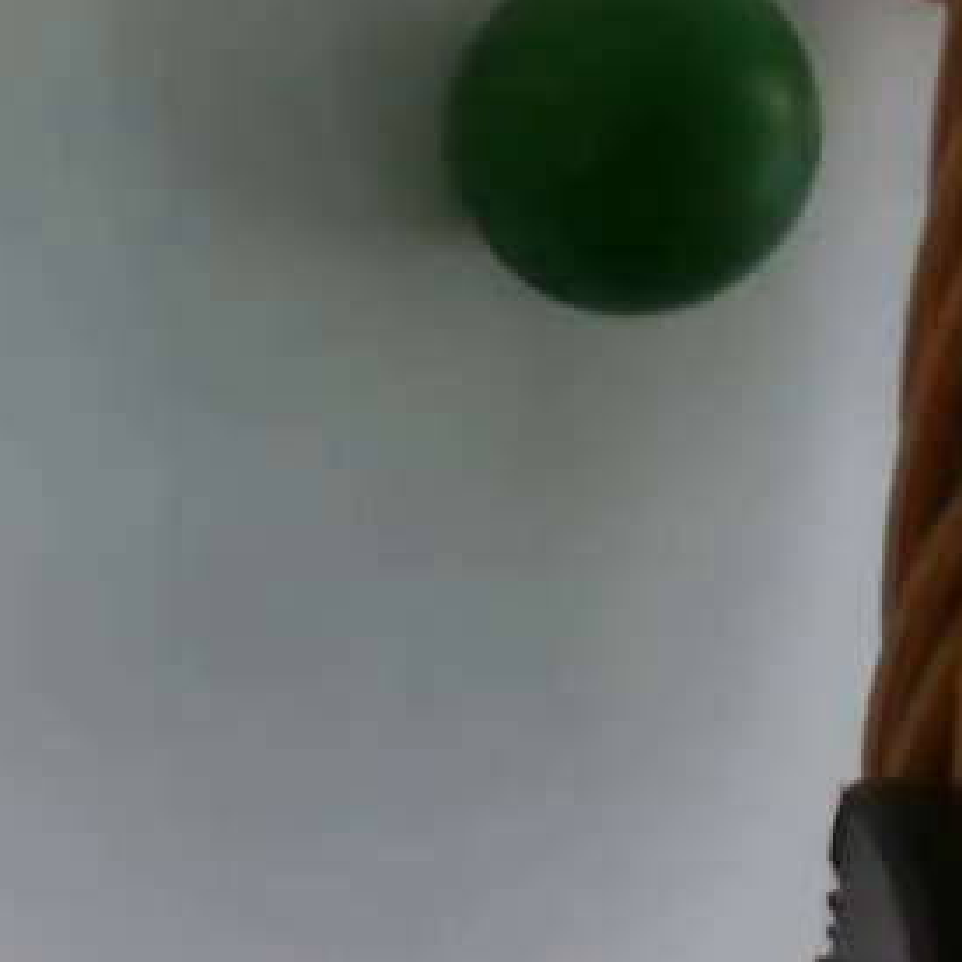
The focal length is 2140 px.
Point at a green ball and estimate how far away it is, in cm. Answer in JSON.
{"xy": [634, 127], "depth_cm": 25.4}
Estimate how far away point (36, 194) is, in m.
0.250
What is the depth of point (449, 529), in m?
0.291
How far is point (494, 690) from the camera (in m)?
0.300
